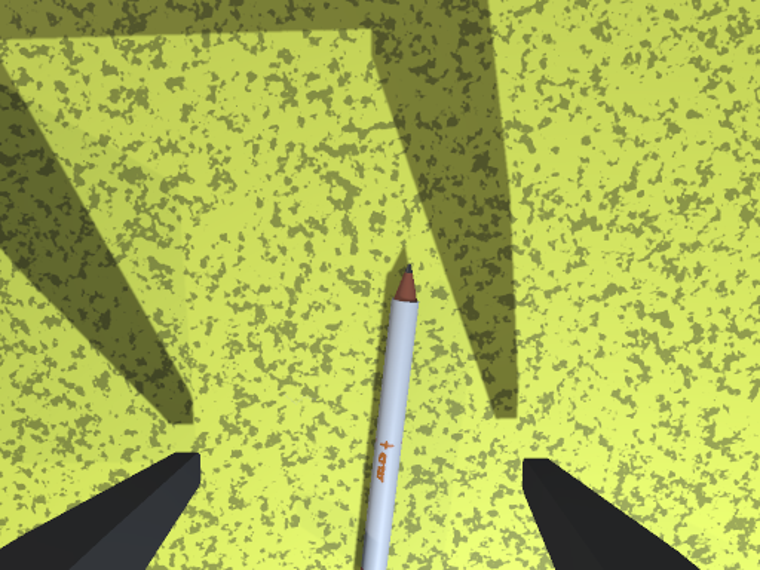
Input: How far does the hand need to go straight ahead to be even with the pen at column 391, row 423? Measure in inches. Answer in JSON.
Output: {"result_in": 0.2}
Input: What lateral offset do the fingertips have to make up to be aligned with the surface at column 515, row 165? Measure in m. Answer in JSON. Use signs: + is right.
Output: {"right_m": 0.047}
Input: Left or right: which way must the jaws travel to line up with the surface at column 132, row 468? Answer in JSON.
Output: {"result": "left"}
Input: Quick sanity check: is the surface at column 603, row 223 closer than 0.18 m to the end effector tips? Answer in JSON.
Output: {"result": true}
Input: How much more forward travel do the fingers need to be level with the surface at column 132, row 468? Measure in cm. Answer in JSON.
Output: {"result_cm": 1.3}
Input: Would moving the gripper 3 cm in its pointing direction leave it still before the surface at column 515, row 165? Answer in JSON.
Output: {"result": false}
